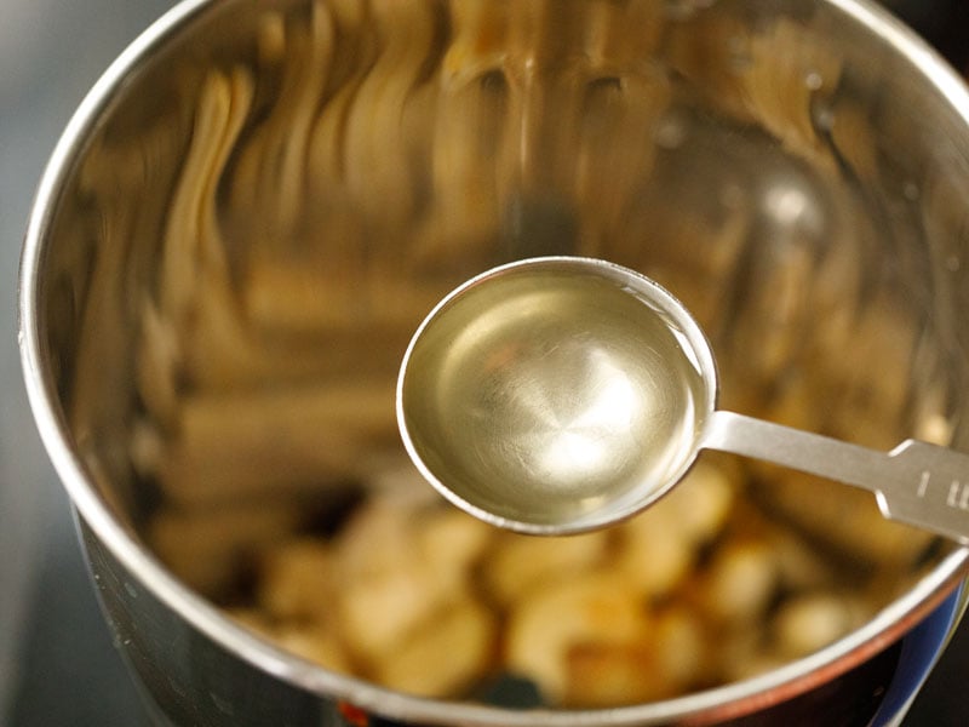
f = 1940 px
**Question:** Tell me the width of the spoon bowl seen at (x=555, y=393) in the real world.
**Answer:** 4.4 centimetres

